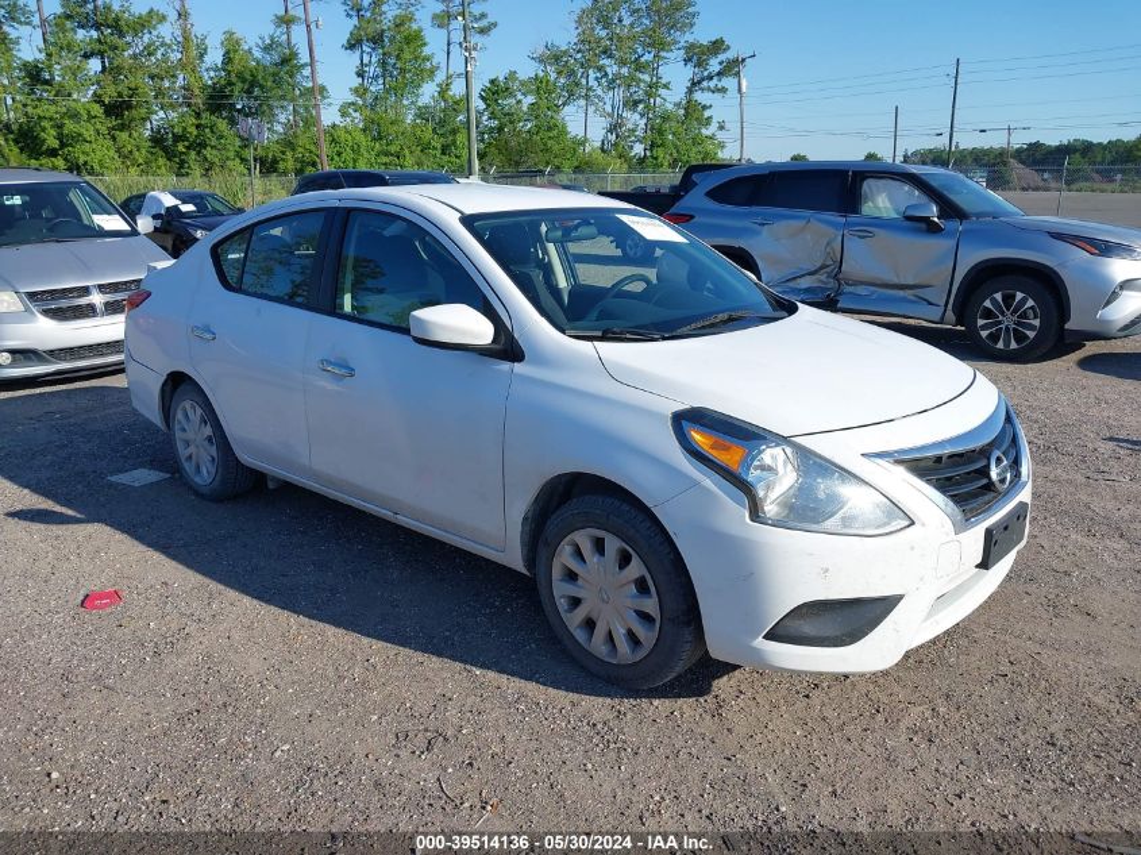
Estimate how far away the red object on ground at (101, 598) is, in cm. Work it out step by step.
Endpoints: (80, 602), (123, 598)
True size ≈ 18.1 cm
Size in the image = √((123 - 80)² + (602 - 598)²) = 43 px
Focal length ≈ 980 px
Distance from the camera = focal length · true size / size in the image = 980 · 18.1 / 43 = 412.5 cm
